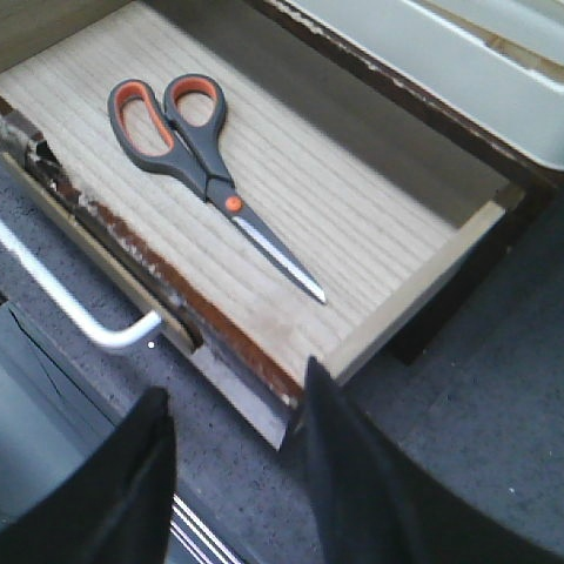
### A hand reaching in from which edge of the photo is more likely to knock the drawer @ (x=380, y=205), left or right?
Right

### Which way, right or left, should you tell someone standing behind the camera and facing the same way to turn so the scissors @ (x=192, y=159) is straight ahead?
Left

